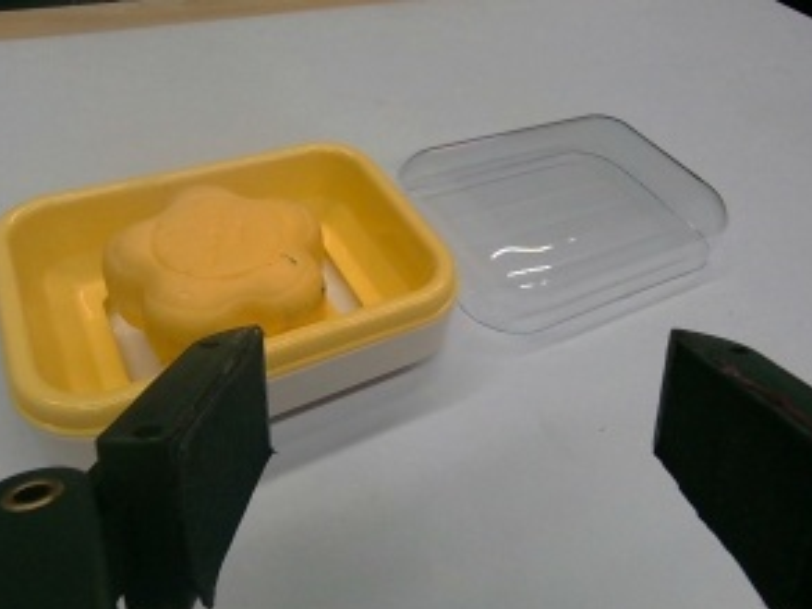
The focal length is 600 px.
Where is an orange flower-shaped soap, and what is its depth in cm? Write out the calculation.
Position in the image: (214, 267)
Opposite edges: (108, 293), (320, 239)
Span in the image = sqrt((320 - 108)^2 + (293 - 239)^2) = 219 px
Real span: about 6.3 cm
Distance from the camera = focal length * real span / span in the image = 600 * 6.3 / 219 = 17.3 cm
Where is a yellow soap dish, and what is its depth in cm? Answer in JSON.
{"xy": [76, 369], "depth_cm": 17.8}
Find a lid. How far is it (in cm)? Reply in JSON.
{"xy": [577, 220], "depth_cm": 27.6}
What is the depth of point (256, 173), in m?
0.219
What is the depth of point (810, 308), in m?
0.253
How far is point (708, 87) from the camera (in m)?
0.386
